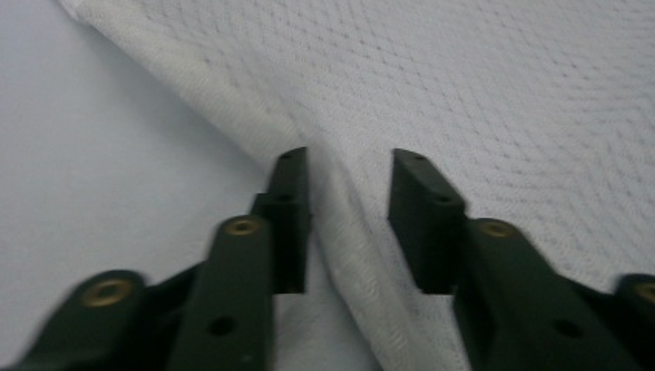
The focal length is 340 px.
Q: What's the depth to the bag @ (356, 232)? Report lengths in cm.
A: Approximately 9.8 cm.
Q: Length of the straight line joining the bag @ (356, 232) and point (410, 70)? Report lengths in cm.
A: About 8.1 cm.
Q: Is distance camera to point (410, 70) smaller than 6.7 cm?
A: Nope
